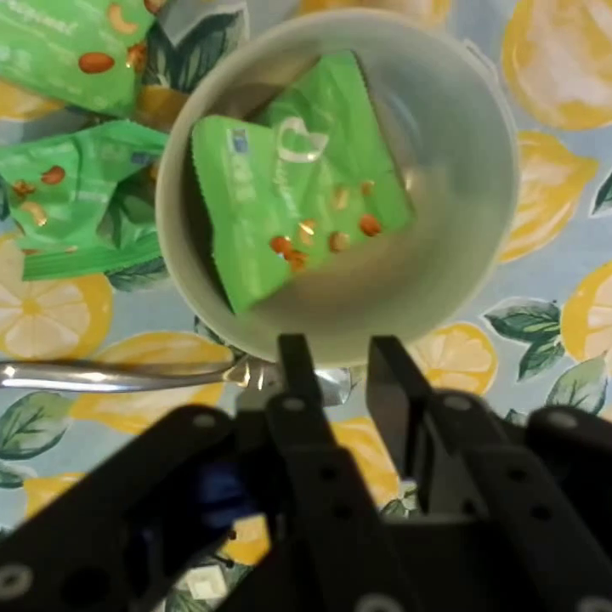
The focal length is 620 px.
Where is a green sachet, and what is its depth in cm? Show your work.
Location: (270, 200)
Endpoints: (259, 115), (332, 257)
Span in pixels = √((332 - 259)² + (257 - 115)²) = 160 px
Physical span ≈ 6.7 cm
Distance from the camera = focal length · physical span / span in pixels = 620 · 6.7 / 160 = 26.0 cm
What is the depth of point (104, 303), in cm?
33.1
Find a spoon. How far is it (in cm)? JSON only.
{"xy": [117, 376], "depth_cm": 34.3}
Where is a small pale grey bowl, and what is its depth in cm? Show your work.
Location: (470, 213)
Endpoints: (176, 123), (496, 255)
Span in pixels = √((496 - 176)² + (255 - 123)²) = 346 px
Physical span ≈ 14.1 cm
Distance from the camera = focal length · physical span / span in pixels = 620 · 14.1 / 346 = 25.3 cm
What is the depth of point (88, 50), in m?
0.259
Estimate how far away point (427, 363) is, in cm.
36.0
